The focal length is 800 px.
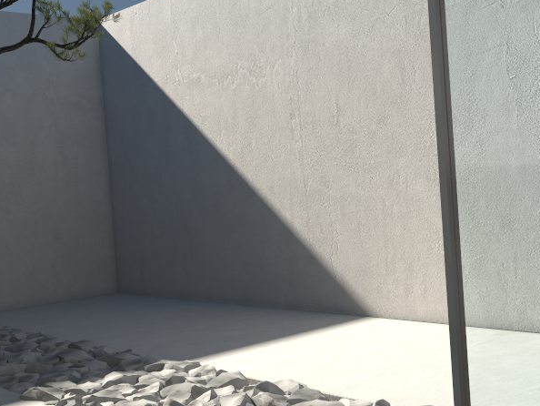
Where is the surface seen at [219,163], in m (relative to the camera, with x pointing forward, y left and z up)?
(6.79, 0.43, 0.33)

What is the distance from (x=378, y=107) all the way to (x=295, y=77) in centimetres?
85

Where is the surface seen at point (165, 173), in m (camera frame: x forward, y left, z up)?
(7.38, 0.97, 0.27)

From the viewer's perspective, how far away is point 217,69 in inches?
265

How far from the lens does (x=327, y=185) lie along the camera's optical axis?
5.89m

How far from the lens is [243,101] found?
6.51m

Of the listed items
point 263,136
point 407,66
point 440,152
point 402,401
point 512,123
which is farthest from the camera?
point 263,136

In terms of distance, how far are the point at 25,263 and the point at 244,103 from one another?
2666 mm

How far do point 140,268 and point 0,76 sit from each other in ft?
7.26

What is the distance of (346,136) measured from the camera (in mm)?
5721

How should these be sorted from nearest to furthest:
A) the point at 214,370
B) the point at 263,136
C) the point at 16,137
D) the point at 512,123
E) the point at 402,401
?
the point at 512,123
the point at 402,401
the point at 214,370
the point at 263,136
the point at 16,137

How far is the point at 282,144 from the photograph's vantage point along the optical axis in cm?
621

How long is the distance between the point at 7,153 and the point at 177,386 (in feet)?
13.9

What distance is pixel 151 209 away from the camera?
7589mm

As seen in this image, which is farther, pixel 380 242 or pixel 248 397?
pixel 380 242

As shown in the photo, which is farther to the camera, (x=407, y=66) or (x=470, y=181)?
(x=407, y=66)

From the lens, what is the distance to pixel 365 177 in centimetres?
562

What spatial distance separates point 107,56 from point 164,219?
1.80 m

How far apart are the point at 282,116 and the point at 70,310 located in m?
2.58

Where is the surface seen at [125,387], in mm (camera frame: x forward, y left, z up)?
(3975, 716, -915)

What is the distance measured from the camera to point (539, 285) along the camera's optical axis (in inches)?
92.2

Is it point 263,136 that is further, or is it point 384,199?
point 263,136

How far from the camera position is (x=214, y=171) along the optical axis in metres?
6.85
